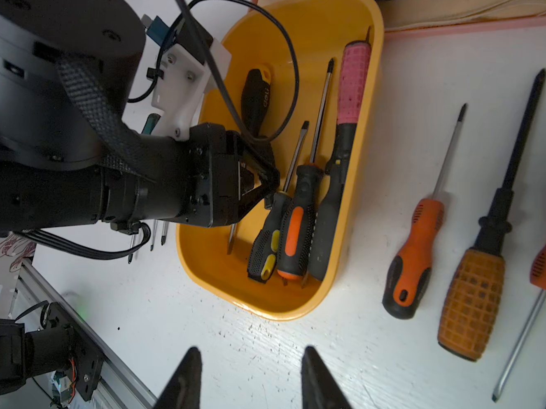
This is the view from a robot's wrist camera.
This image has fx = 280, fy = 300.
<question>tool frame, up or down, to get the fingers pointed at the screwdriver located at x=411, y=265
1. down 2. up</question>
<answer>1</answer>
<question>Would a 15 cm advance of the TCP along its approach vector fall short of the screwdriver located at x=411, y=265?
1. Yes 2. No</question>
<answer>2</answer>
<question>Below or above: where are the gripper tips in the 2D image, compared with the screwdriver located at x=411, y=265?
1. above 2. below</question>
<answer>2</answer>
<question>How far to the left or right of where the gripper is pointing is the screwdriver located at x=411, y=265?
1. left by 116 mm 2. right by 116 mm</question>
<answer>2</answer>
